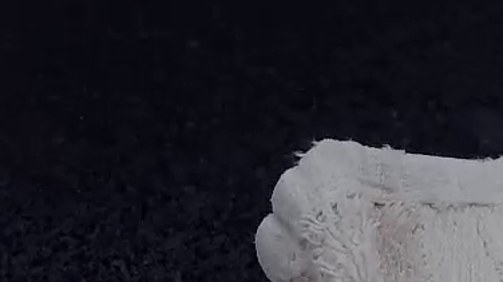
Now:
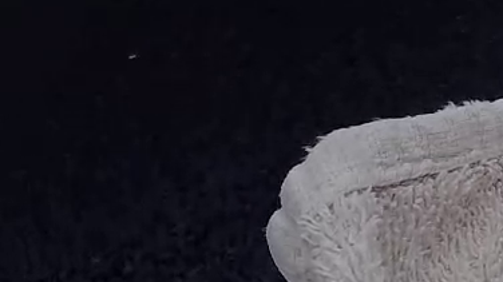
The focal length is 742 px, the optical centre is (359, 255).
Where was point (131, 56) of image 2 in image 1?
out of view
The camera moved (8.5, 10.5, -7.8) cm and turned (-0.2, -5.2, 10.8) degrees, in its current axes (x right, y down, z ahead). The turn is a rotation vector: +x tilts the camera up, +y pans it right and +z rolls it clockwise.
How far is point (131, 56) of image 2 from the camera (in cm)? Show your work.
Same point in image 1: out of view, so can't triangulate
Depth by eye ≈ 22.7 cm
